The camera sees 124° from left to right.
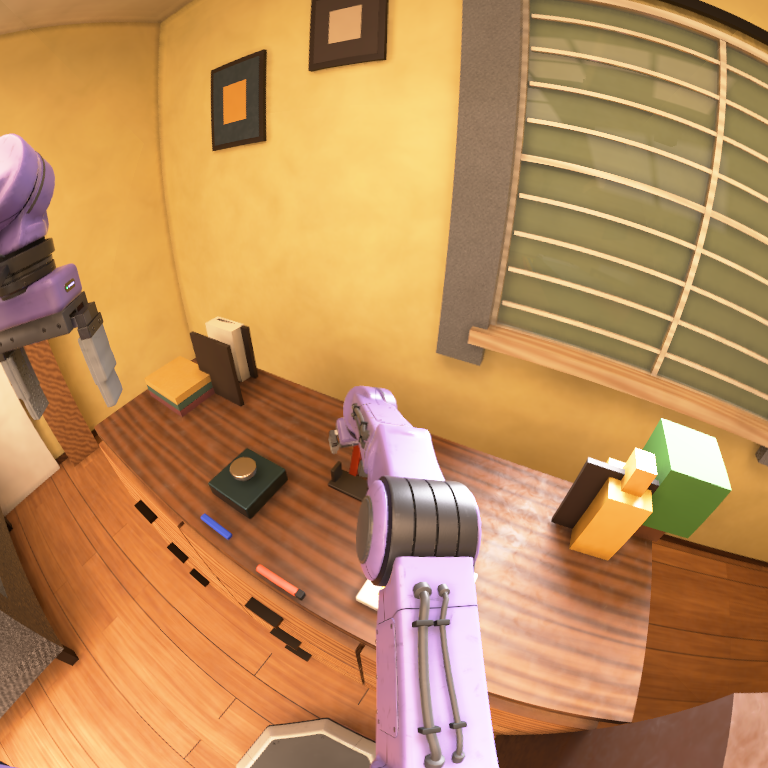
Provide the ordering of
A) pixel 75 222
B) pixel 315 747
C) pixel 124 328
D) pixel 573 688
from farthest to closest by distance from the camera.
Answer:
pixel 124 328, pixel 75 222, pixel 315 747, pixel 573 688

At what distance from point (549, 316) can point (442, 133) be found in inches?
32.25

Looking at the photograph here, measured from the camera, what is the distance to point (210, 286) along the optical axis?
2.212 m

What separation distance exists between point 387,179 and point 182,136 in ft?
5.047

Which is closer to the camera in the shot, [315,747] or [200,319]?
[315,747]

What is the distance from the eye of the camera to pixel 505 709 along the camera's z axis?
439 mm

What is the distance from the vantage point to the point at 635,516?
56.1 centimetres

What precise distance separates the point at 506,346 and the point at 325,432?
757 millimetres

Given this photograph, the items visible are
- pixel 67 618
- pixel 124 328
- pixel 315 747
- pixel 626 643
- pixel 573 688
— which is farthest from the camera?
pixel 124 328

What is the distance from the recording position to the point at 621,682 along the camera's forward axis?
0.410 meters

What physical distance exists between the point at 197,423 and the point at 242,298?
1.332m

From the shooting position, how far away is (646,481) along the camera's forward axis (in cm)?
54.6

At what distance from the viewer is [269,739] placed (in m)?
0.671

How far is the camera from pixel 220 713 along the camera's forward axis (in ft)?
2.787

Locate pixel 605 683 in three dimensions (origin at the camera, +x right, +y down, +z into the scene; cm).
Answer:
(43.1, 58.3, 41.8)

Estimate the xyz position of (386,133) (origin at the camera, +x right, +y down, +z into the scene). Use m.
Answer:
(0.010, -1.013, 1.191)

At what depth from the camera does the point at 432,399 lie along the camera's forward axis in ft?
5.903

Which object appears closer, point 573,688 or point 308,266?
point 573,688

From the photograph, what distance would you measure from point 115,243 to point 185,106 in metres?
1.014

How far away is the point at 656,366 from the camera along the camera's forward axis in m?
1.110

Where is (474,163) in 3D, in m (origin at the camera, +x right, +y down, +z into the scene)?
(0.310, -0.756, 1.031)

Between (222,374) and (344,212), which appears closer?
(222,374)

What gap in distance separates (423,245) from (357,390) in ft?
3.353
